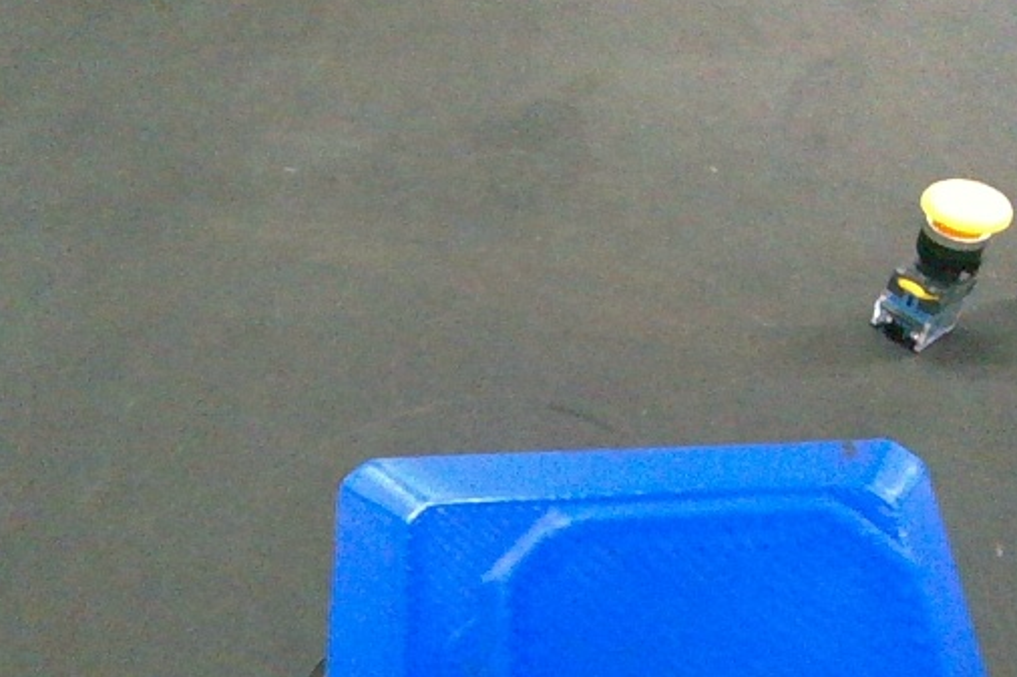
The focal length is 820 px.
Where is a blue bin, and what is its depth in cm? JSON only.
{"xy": [720, 601], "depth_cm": 6.3}
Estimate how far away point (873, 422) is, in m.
0.39
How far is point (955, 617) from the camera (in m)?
0.06
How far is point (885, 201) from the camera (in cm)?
52.1
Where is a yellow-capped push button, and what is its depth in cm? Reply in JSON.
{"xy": [965, 209], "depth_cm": 36.8}
